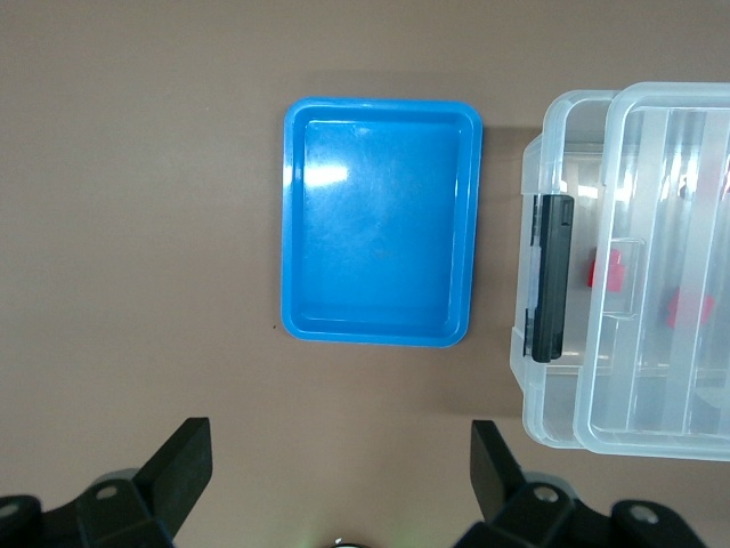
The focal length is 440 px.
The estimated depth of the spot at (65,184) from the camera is 64 cm.
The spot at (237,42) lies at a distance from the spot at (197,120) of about 12 cm.
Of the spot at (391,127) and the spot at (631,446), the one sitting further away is the spot at (391,127).
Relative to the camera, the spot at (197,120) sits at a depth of 62 cm.
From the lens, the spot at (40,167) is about 64 cm away.
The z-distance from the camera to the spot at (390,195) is 62 cm.
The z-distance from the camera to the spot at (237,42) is 60 cm.
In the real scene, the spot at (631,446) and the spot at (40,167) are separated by 86 cm, point to point.
